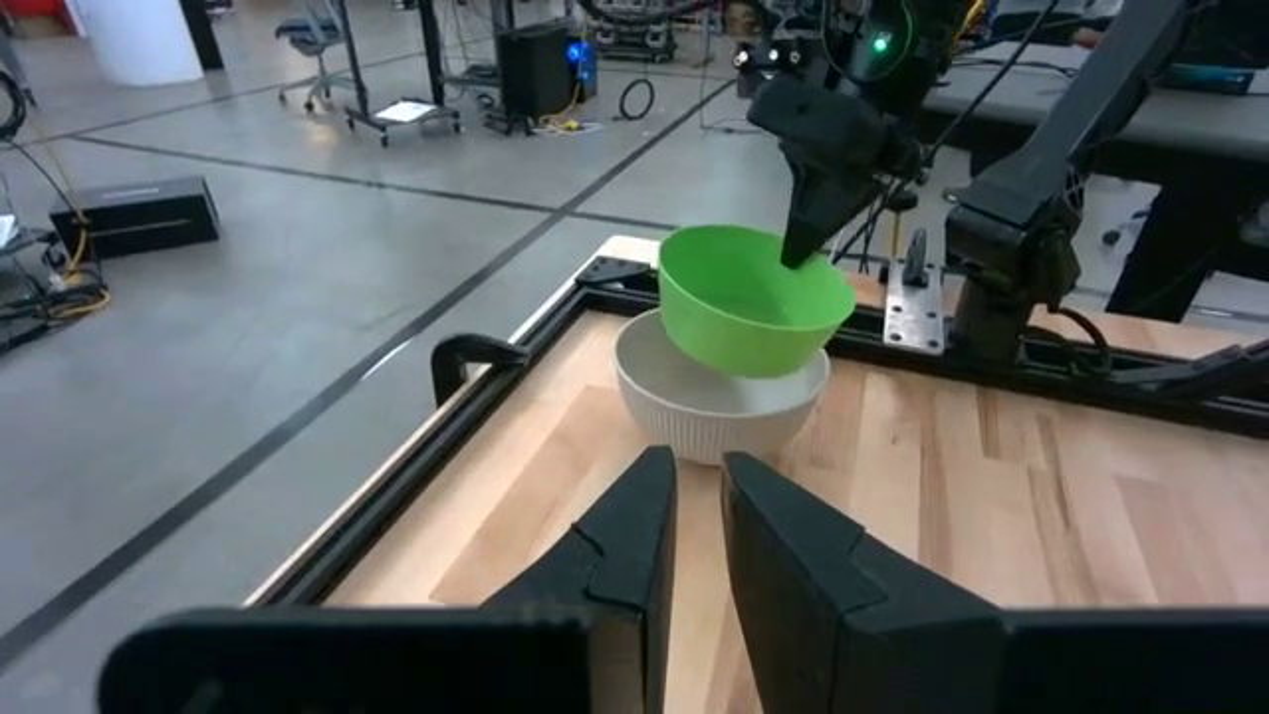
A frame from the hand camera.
Hey, how wide's the green bowl at (720, 280) (mm)? Tell me briefly.
Just about 114 mm.
